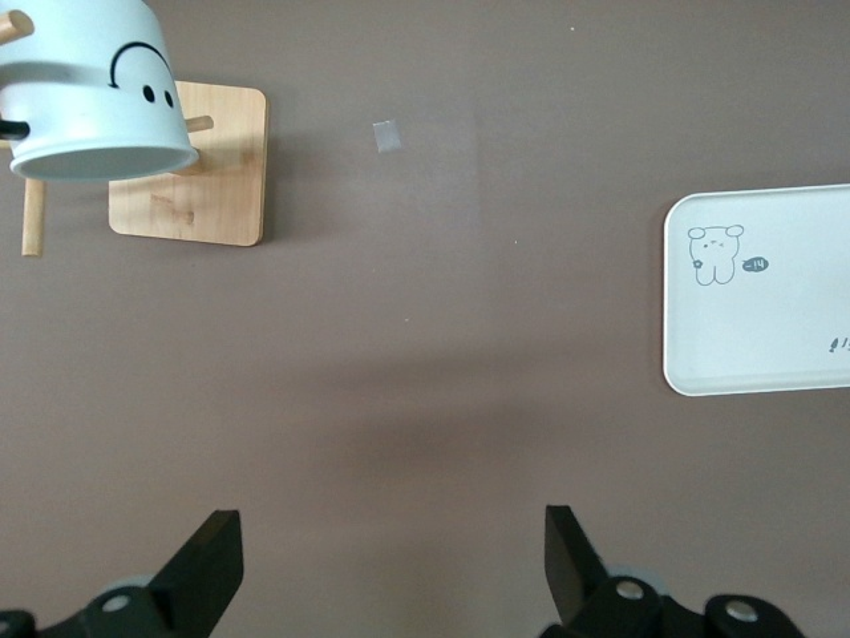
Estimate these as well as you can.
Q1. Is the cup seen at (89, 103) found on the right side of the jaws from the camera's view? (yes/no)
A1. no

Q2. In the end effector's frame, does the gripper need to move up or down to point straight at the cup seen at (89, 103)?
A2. up

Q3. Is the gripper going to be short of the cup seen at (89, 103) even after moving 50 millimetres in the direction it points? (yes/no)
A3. yes

